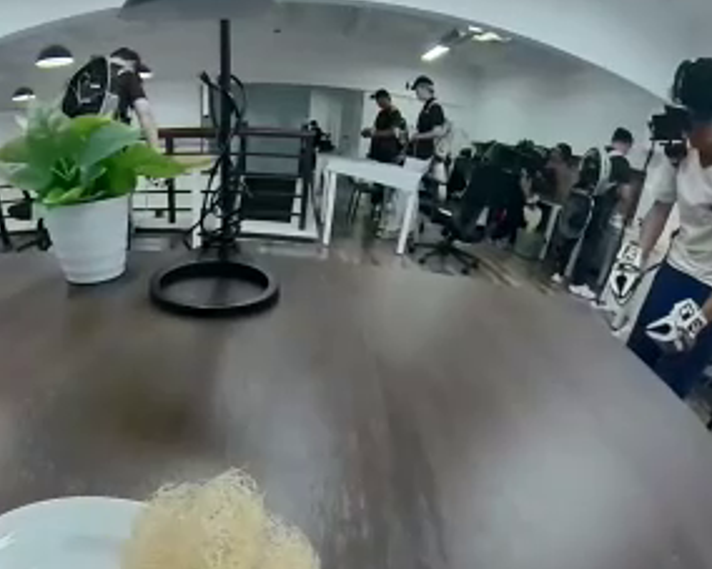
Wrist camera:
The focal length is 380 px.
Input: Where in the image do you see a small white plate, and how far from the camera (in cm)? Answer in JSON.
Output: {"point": [13, 560], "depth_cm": 7.9}
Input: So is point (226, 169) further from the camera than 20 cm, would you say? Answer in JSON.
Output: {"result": true}
